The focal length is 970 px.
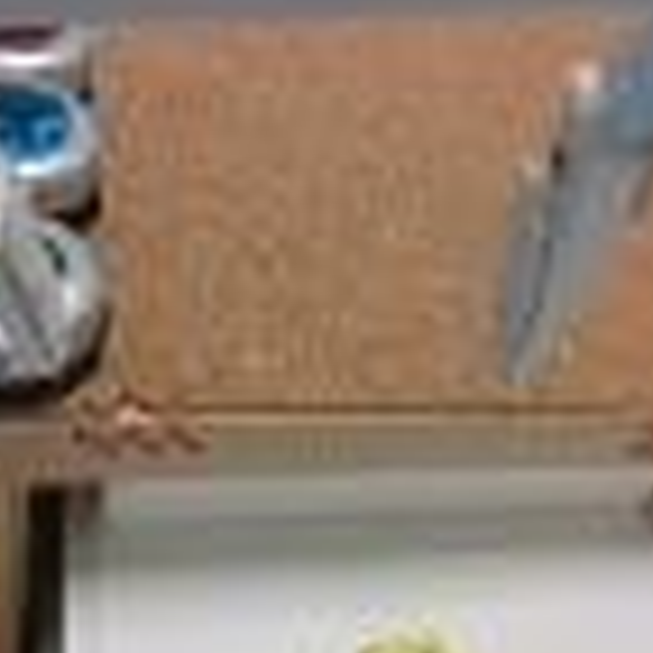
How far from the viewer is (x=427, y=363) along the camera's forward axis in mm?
384

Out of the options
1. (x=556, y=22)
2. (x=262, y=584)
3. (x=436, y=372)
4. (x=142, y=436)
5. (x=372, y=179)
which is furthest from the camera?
(x=556, y=22)

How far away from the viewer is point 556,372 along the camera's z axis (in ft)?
1.293

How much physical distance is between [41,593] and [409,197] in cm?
25.1

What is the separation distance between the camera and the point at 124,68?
0.484 m

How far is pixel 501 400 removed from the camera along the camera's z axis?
0.378 m

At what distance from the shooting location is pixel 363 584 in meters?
0.436

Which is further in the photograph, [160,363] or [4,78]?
[4,78]

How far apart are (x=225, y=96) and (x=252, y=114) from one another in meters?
0.019

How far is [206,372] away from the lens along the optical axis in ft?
1.175

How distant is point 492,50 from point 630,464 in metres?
0.273

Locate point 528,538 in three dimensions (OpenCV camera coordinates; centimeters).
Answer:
(9.7, 10.2, 46.8)

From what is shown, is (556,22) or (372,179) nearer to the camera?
(372,179)

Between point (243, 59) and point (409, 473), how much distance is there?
0.234 m

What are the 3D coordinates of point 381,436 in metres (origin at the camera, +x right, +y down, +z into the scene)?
(0.021, 0.043, 0.372)

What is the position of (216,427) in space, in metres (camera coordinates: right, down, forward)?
(-0.040, 0.037, 0.352)

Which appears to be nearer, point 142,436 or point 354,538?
point 142,436

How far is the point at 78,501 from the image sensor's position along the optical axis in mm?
430

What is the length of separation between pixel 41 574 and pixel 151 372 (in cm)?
15.2

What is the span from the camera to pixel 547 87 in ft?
1.805

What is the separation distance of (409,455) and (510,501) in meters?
0.116

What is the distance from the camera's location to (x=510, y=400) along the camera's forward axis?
379 mm

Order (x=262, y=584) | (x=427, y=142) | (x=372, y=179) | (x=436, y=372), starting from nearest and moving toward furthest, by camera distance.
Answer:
(x=436, y=372), (x=262, y=584), (x=372, y=179), (x=427, y=142)
